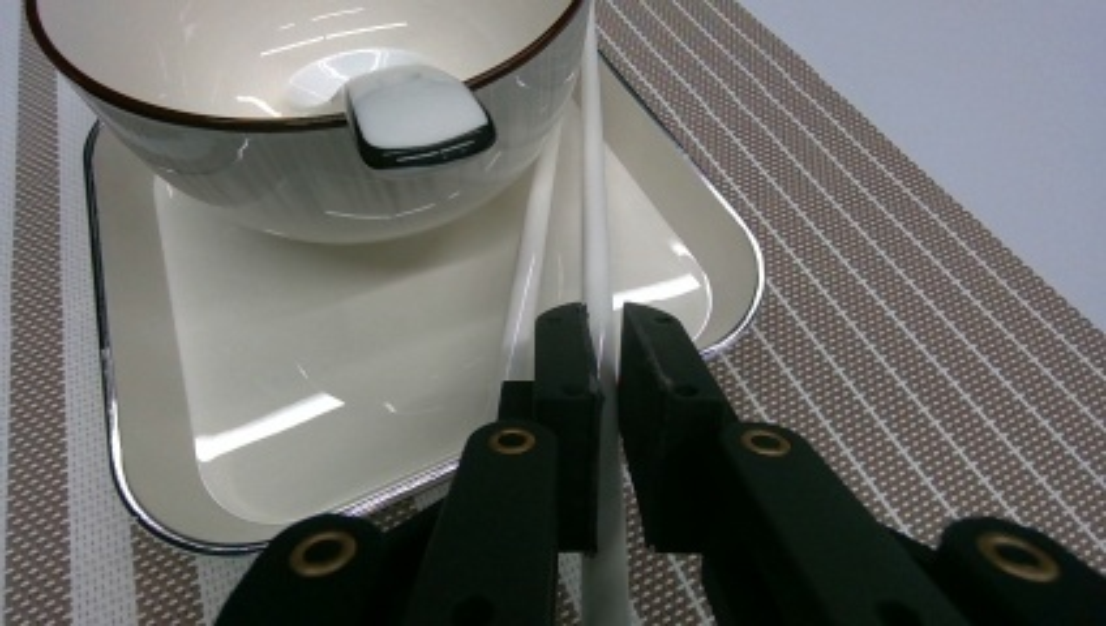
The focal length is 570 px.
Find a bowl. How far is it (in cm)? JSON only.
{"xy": [264, 144], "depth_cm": 9.4}
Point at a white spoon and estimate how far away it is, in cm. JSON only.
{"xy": [405, 118], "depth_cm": 7.3}
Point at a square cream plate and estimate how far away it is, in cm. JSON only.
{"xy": [324, 431], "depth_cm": 13.3}
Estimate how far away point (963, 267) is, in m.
0.166
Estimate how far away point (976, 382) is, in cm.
14.7
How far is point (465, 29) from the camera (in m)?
0.166
